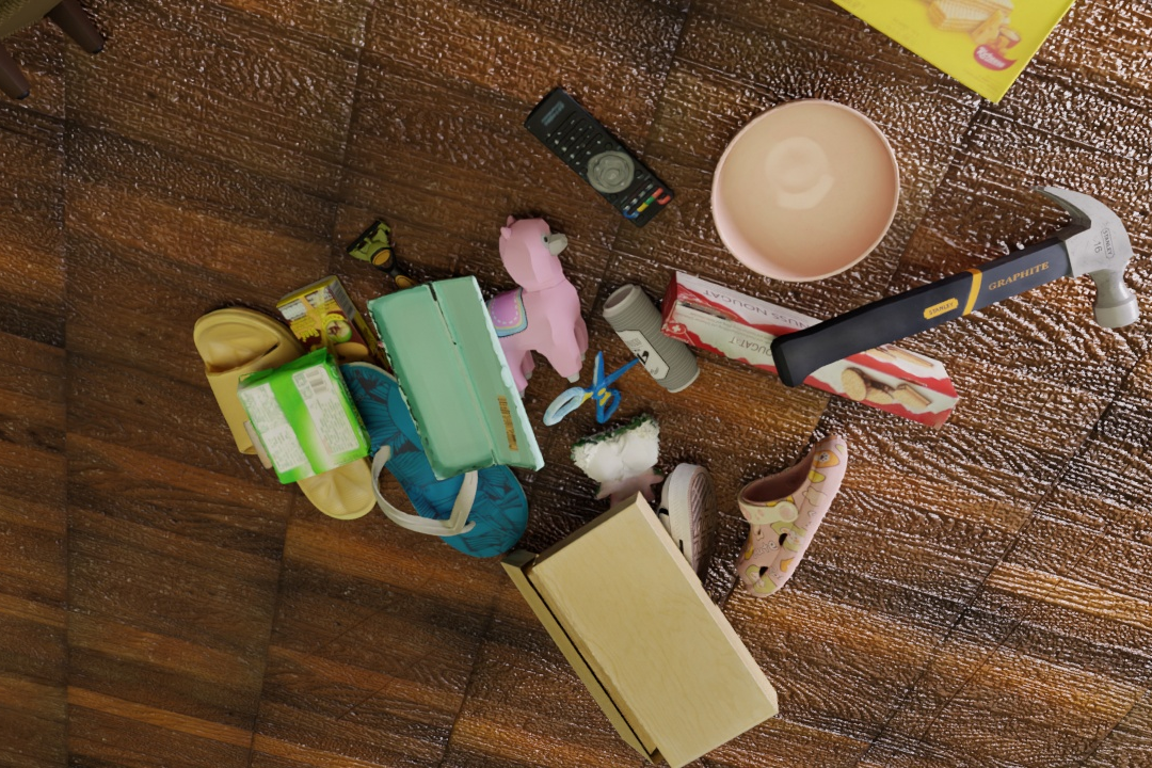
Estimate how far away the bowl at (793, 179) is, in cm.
80.8
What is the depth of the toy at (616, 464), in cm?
99.9
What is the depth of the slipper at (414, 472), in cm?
99.2
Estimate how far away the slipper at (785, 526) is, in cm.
98.7
